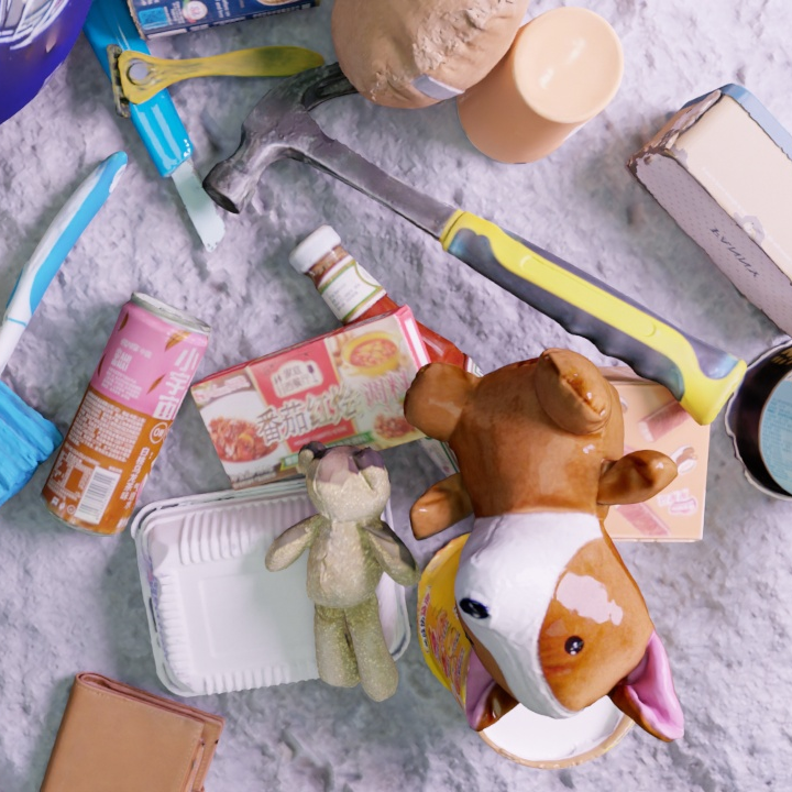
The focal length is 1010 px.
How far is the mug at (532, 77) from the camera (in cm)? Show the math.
Endpoints: (478, 150), (607, 22)
Real span ≈ 10.4 cm
Span in the image = √((607 - 478)² + (150 - 22)²) = 182 px
Depth = focal length × real span / span in the image = 1010 × 10.4 / 182 = 57.7 cm
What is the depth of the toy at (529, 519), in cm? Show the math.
Endpoints: (551, 348), (551, 718)
Real span ≈ 19.1 cm
Span in the image = 718 - 348 = 370 px
Depth = focal length × real span / span in the image = 1010 × 19.1 / 370 = 52.1 cm
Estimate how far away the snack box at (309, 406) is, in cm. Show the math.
Endpoints: (208, 434), (429, 360)
Real span ≈ 14.3 cm
Span in the image = √((429 - 208)² + (434 - 360)²) = 233 px
Depth = focal length × real span / span in the image = 1010 × 14.3 / 233 = 62.0 cm
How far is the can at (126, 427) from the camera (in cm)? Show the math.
Endpoints: (174, 307), (75, 527)
Real span ≈ 15.2 cm
Span in the image = √((174 - 75)² + (527 - 307)²) = 241 px
Depth = focal length × real span / span in the image = 1010 × 15.2 / 241 = 63.7 cm
